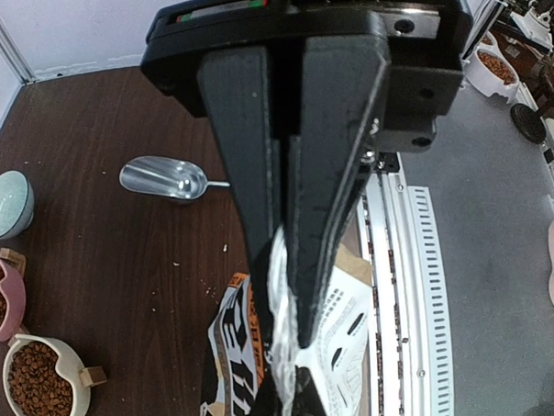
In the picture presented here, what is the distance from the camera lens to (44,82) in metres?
0.519

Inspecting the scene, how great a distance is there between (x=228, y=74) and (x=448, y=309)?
43.9 cm

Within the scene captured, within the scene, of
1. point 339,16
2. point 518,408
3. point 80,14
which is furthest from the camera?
point 80,14

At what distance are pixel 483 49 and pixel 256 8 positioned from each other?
2.607 feet

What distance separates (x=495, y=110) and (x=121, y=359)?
0.841 meters

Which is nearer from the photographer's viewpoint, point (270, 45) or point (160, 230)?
point (270, 45)

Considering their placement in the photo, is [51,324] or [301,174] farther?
[51,324]

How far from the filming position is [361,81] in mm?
64

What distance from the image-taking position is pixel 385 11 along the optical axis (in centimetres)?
7.0

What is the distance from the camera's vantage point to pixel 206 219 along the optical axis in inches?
16.35

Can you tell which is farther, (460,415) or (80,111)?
(80,111)

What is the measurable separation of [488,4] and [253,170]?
66.4 centimetres

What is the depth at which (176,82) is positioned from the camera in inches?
3.54

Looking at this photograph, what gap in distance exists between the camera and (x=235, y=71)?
72 mm

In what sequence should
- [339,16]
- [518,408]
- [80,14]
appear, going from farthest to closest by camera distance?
[80,14] → [518,408] → [339,16]

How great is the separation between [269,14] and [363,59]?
29 mm

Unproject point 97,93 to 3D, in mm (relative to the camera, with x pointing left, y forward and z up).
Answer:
(345, 502, 224)

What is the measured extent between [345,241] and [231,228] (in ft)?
0.511

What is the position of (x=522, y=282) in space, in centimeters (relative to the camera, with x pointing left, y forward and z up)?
(-41.8, 40.1, -12.2)

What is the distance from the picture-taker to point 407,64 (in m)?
0.080

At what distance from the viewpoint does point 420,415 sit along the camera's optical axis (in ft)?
1.045

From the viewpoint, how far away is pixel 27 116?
47.9 centimetres

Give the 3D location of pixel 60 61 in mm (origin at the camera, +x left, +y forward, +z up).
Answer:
(506, 546, 348)
